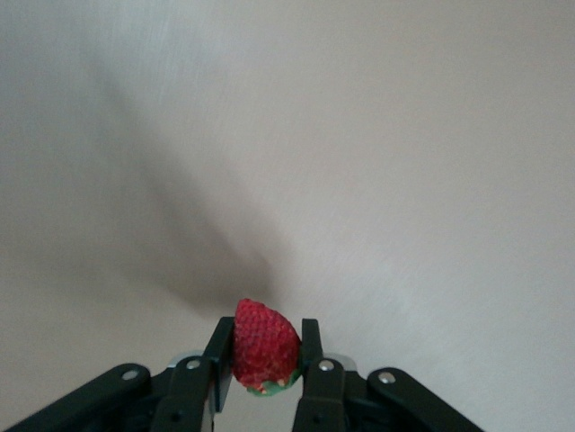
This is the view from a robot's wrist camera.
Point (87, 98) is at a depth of 15.6 centimeters.
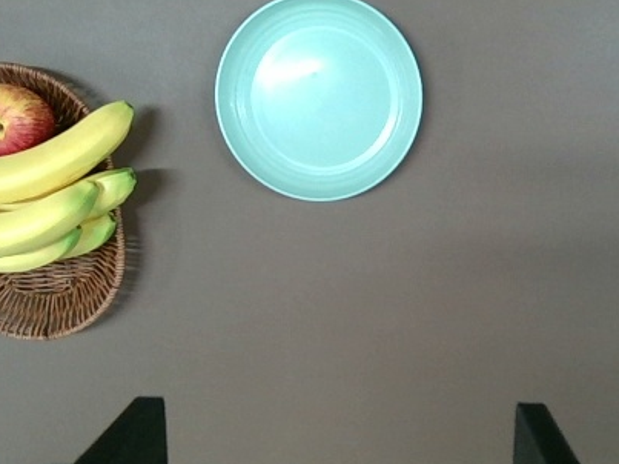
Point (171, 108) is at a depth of 61.2 centimeters.
